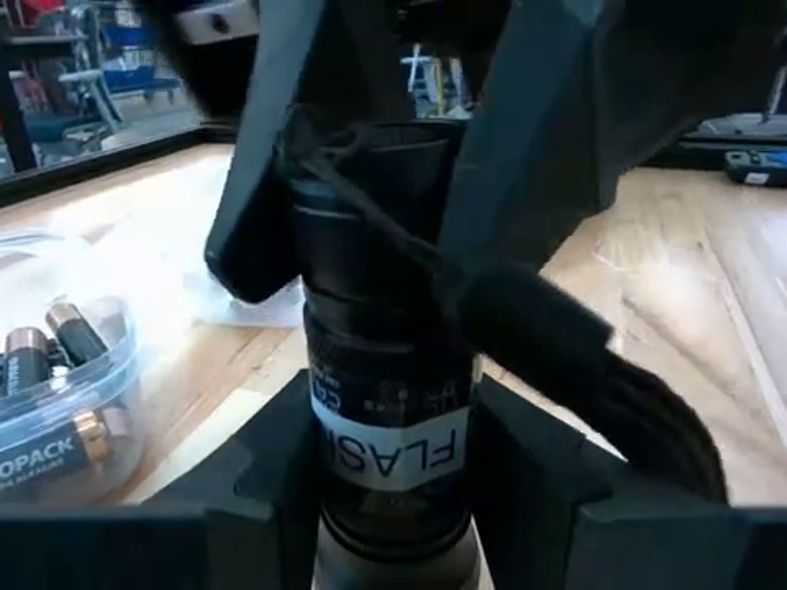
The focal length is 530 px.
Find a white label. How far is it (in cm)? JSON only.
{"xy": [387, 459], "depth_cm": 7.7}
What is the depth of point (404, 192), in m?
0.064
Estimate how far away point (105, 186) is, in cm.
48.9
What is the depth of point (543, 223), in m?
0.066
